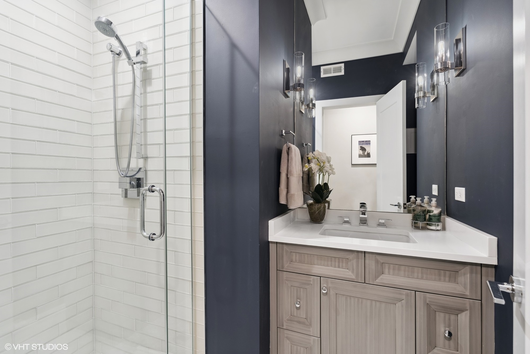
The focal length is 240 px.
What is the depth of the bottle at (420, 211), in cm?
141.9
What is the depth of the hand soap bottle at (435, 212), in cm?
139.5
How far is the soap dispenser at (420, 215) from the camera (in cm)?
141.9
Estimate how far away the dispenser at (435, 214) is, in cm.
139.5
